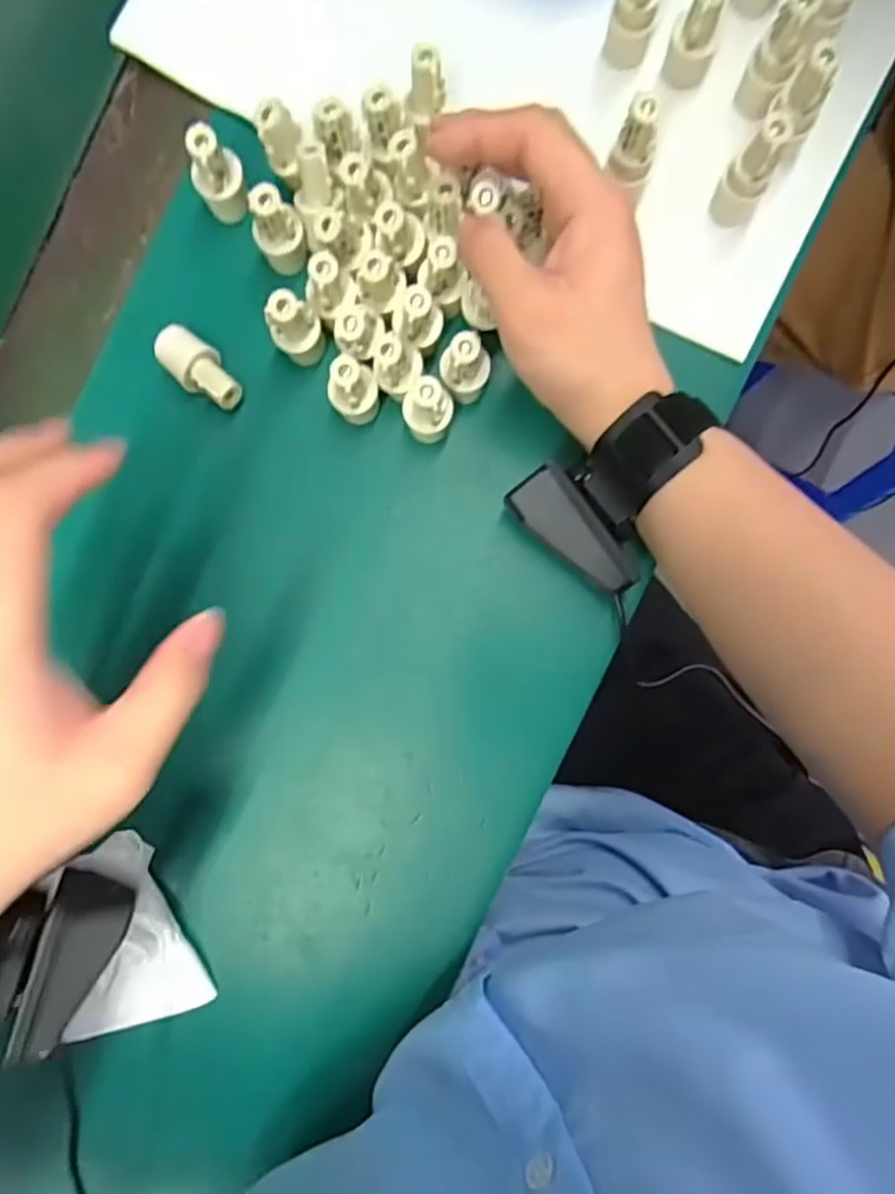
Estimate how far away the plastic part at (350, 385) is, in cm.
32.8
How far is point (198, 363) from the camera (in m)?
0.328
